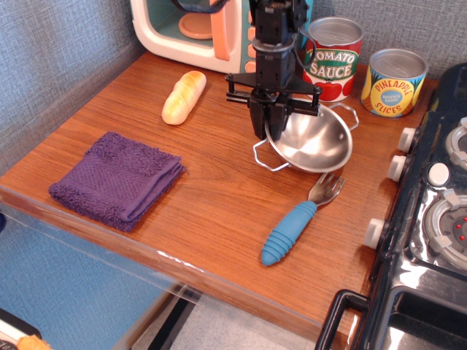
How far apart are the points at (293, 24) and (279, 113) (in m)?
0.092
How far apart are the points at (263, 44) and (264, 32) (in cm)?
1.1
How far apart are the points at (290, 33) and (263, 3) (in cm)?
3.9
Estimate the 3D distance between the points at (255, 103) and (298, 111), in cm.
4.6
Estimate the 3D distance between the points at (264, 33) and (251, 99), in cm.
7.3
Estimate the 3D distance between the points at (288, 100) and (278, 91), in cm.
1.6
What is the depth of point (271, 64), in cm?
43.0
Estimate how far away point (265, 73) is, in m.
0.439
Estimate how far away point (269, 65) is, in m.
0.431
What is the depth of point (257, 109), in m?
0.465
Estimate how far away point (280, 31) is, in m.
0.405
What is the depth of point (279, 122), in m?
0.467
